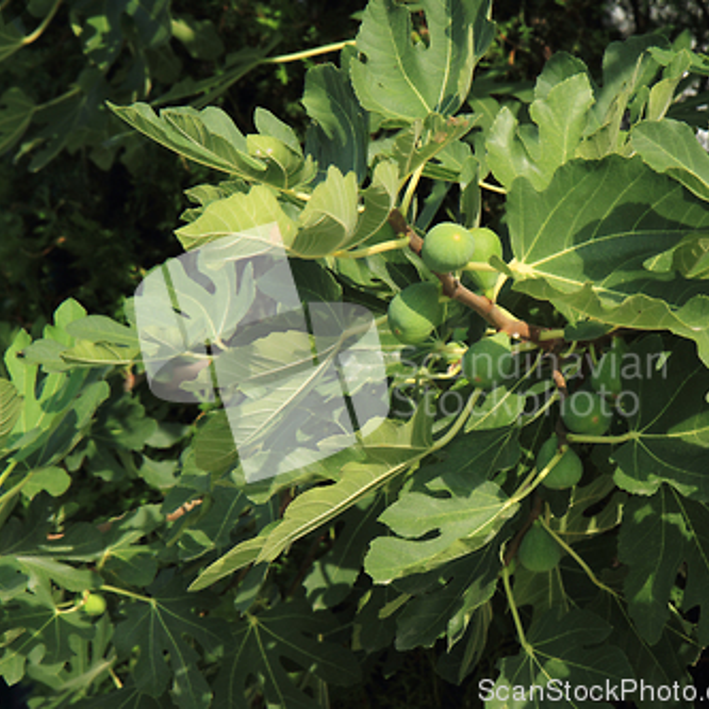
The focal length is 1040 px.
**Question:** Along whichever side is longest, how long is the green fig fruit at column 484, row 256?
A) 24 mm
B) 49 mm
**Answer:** B

